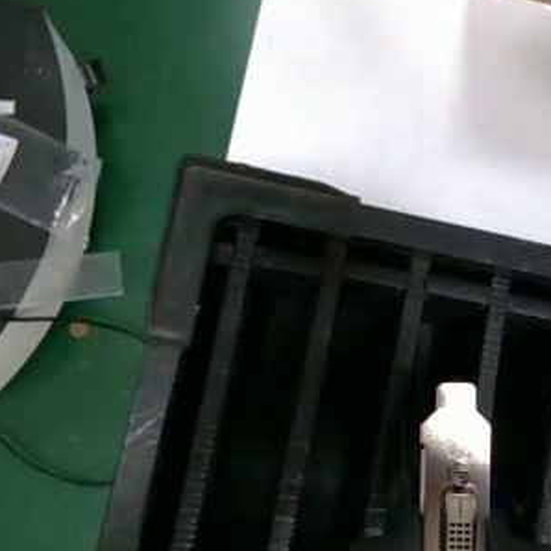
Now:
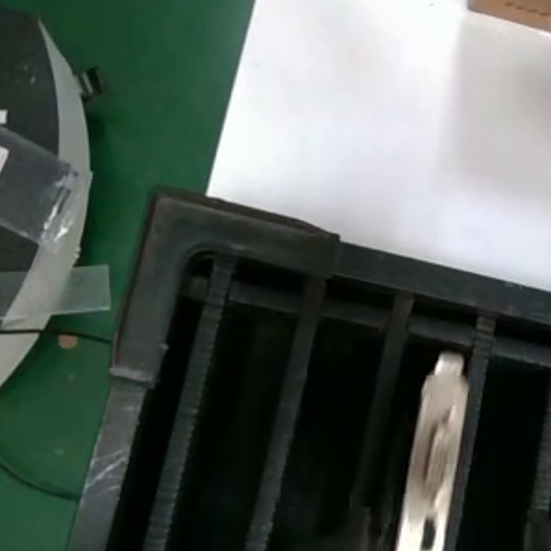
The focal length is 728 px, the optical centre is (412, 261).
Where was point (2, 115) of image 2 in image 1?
[10, 106]
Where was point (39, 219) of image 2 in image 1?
[50, 207]
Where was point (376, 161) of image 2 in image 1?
[387, 134]
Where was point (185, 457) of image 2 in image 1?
[219, 414]
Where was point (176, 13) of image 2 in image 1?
[176, 2]
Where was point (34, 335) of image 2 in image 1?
[47, 323]
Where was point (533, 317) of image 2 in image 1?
[547, 273]
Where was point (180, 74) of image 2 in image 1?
[182, 63]
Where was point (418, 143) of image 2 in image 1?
[427, 116]
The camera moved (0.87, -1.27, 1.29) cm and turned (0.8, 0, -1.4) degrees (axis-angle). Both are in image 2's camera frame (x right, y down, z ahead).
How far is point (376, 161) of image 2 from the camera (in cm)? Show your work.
In image 1: (387, 134)
Lens distortion: small
Without the rotation = (387, 134) rotated by (-0.8, 0, 1.4) degrees = (390, 144)
Shift in y = 144 − 161 = -17 px
Pixels from centre = 144 − 261 = -117 px
Depth = (focal length × move down − pixels from centre × move ahead) ÷ shift = (728 × (-1.27) − (-117) × 1.29) ÷ (-17) = (-924.56 − (-150.93)) ÷ (-17) = -773.63 ÷ (-17) = 45.5 cm
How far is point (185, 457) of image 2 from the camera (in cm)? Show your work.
In image 1: (219, 414)
Lens distortion: small
Without the rotation = (219, 414) rotated by (-0.8, 0, 1.4) degrees = (215, 420)
Shift in y = 420 − 457 = -37 px
Pixels from centre = 420 − 261 = 159 px
Depth = (focal length × move down − pixels from centre × move ahead) ÷ shift = (728 × (-1.27) − 159 × 1.29) ÷ (-37) = (-924.56 − 205.11) ÷ (-37) = -1129.67 ÷ (-37) = 30.5 cm
